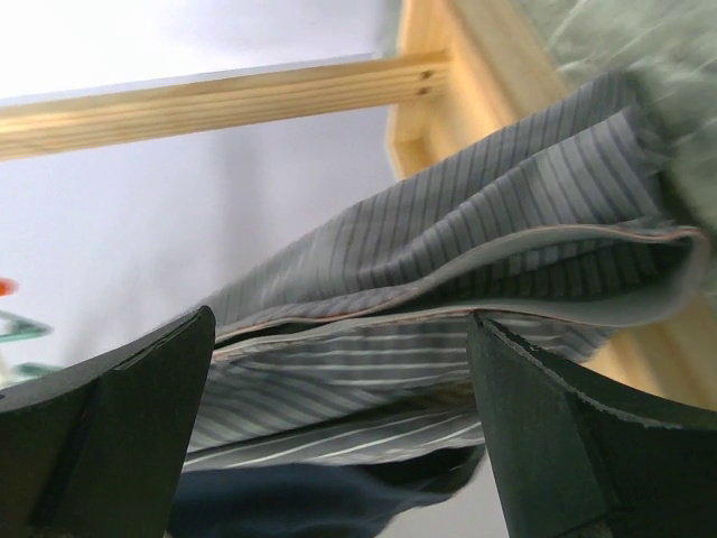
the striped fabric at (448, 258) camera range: 182 mm
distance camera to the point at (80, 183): 631 mm
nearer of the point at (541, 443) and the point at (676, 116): The point at (541, 443)
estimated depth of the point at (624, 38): 236 mm
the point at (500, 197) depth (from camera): 185 mm
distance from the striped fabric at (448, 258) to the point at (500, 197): 34 mm
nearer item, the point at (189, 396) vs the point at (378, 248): The point at (189, 396)
